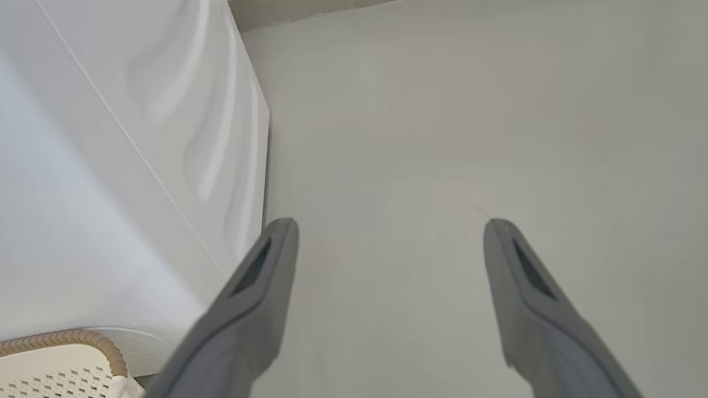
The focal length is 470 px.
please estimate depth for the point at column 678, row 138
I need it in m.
~0.631 meters.
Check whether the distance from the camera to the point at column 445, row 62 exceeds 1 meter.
Nope.
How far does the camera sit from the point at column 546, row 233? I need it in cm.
~57.0 centimeters.
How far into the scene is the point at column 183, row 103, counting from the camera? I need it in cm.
~45.7 centimeters.
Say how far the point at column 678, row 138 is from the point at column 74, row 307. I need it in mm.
~752 millimeters.
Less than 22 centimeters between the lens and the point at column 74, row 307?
Nope.
